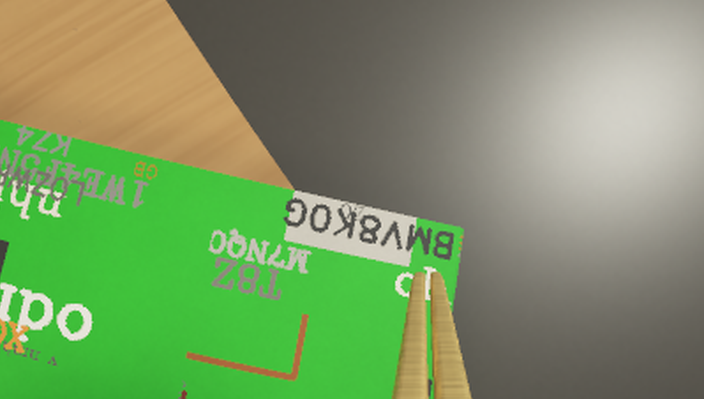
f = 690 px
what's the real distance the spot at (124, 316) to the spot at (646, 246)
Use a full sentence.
The vector from the spot at (124, 316) to the spot at (646, 246) has a length of 15.4 centimeters.
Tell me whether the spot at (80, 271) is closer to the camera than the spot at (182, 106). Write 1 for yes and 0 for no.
1
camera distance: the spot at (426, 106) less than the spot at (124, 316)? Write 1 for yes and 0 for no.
0
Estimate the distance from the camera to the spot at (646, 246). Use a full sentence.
The spot at (646, 246) sits 20.3 centimeters from the camera.
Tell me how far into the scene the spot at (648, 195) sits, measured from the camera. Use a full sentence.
The photo places the spot at (648, 195) at a depth of 20.8 centimeters.
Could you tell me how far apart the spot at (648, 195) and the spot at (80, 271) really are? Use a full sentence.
distance from the spot at (648, 195) to the spot at (80, 271) is roughly 16.9 centimeters
